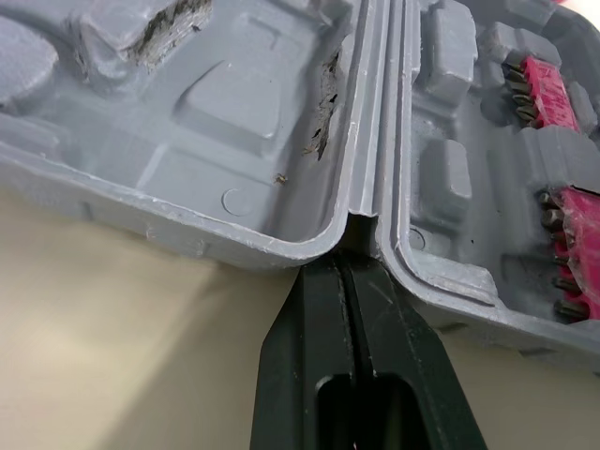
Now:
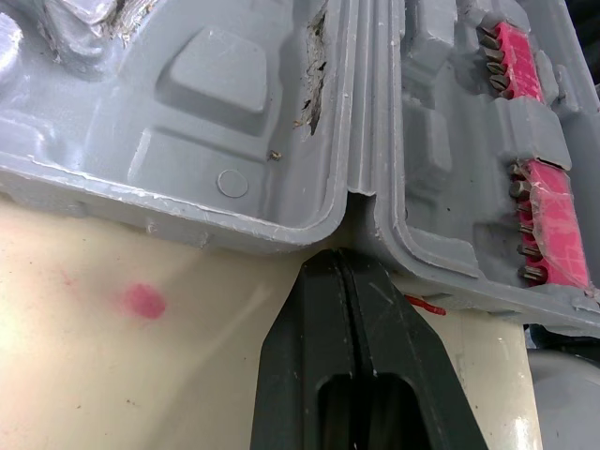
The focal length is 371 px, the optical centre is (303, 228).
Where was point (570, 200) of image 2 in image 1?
out of view
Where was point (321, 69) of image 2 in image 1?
moved
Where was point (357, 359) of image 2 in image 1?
on the gripper
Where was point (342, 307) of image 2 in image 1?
on the gripper
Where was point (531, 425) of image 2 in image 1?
out of view
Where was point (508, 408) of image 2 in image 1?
out of view
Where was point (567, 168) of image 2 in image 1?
out of view
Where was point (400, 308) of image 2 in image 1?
on the gripper
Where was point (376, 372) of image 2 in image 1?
on the gripper
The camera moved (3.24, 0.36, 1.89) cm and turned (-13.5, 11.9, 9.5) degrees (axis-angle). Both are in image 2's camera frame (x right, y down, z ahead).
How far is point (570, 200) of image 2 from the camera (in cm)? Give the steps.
In image 1: out of view, so can't triangulate
Depth ≈ 12.9 cm
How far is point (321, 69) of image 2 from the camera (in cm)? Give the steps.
In image 1: it moved, so can't triangulate
Depth ≈ 10.3 cm
